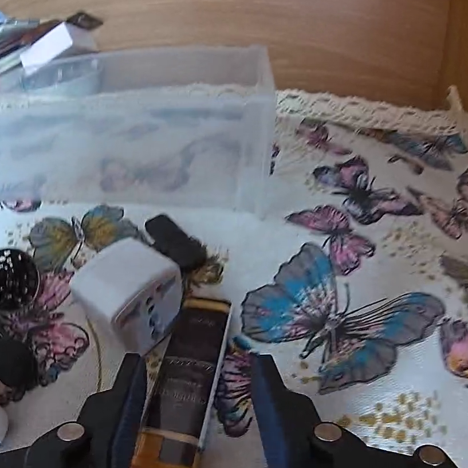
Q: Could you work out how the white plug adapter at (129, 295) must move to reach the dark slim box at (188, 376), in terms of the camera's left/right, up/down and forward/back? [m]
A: Right 0.021 meters, down 0.030 meters, forward 0.003 meters
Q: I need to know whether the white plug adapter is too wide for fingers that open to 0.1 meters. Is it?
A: No
